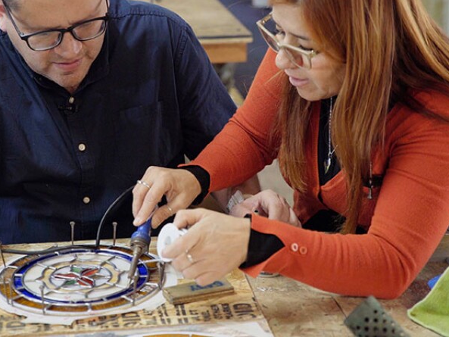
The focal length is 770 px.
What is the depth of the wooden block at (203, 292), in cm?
128.2
